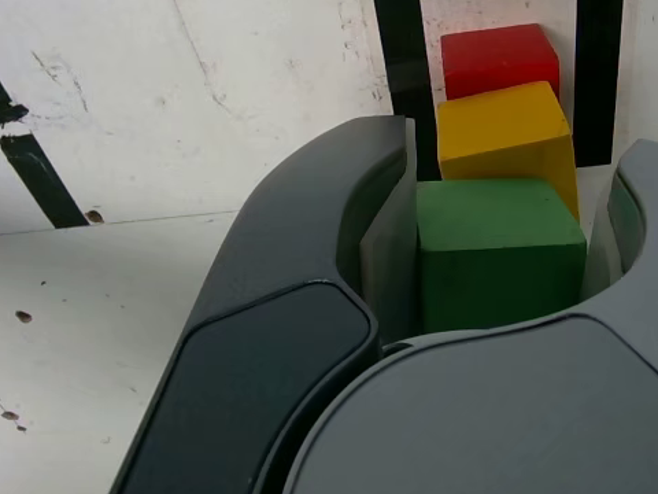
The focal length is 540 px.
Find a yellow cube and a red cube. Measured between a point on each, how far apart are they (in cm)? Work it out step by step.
Yellow cube: pixel (506, 133), depth ≈ 16.3 cm
Red cube: pixel (485, 59), depth ≈ 19.4 cm
Difference in the image plane ≈ 3.0 cm
Depth difference = 19.4 - 16.3 = 3.1 cm
Straight-line distance = √(difference in the image plane² + depth difference²) = √(3.0² + 3.1²) = 4.3 cm
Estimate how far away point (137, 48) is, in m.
0.226
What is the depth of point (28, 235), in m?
0.287
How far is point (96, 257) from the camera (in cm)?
29.6
